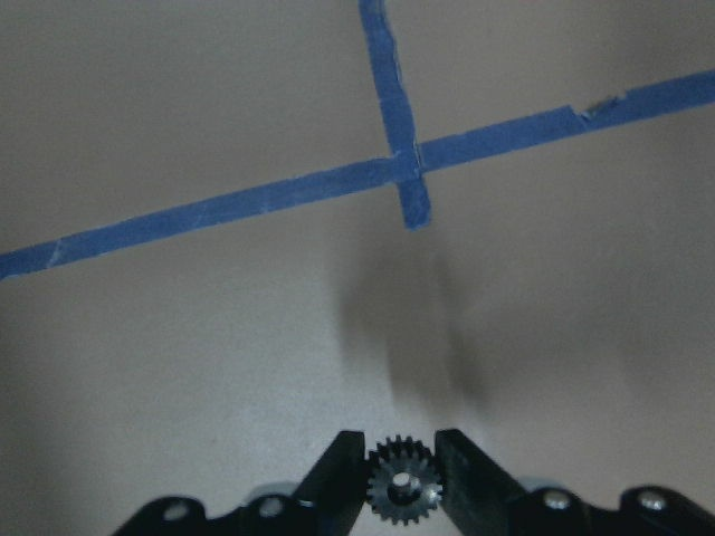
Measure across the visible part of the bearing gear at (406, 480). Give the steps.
Physical span ≈ 1.7 cm
Edge pixels: (368, 480), (440, 480)
Apparent span = 440 - 368 = 72 px
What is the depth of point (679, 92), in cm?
16.1
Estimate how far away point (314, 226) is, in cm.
18.3
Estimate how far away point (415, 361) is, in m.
0.180
